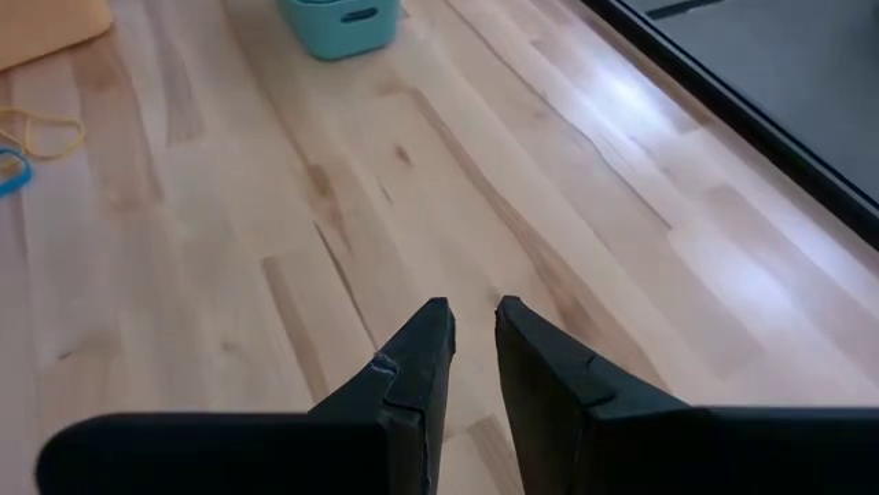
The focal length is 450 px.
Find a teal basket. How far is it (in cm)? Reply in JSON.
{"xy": [344, 28], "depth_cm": 37.7}
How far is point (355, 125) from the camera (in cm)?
36.6
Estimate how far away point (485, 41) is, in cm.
43.6
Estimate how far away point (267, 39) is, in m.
0.419
